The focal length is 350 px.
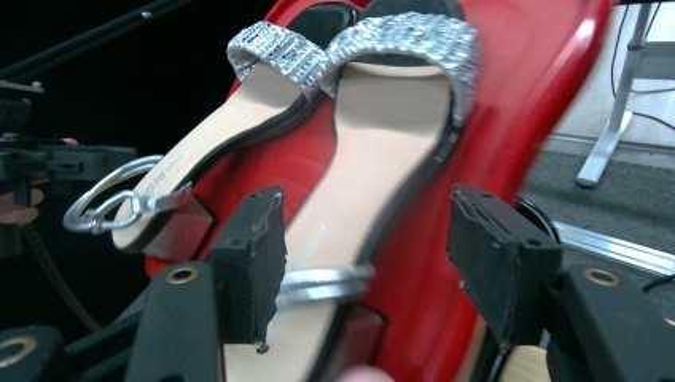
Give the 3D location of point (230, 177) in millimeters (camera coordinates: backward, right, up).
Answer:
(-277, -85, 12)

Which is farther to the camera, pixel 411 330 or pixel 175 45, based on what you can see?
pixel 175 45

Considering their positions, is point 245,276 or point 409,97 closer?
point 245,276

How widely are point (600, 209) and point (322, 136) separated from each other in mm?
1407

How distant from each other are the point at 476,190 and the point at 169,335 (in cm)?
8.5

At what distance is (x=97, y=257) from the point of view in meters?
1.168

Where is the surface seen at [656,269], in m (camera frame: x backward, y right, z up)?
(-1.056, 0.986, -0.239)

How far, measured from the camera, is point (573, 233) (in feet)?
3.981

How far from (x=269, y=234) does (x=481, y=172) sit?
5.00 inches

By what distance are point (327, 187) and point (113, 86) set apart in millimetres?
1136

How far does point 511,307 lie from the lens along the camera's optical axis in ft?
0.239

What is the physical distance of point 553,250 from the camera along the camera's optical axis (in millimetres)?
69

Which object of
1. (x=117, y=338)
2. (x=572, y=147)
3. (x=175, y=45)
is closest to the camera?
(x=117, y=338)

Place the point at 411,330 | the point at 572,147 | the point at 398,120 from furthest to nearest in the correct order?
the point at 572,147 > the point at 398,120 > the point at 411,330

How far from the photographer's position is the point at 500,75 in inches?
7.29

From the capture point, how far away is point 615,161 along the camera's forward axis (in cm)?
138.1

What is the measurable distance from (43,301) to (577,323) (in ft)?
4.922

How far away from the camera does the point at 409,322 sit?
0.546 ft

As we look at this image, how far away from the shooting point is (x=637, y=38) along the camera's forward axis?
1.239 meters

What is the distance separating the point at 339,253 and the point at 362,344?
1.73 inches

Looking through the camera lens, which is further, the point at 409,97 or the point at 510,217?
the point at 409,97

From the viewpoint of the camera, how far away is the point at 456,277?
0.533 ft

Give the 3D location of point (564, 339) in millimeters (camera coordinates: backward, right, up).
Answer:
(-67, 44, -29)
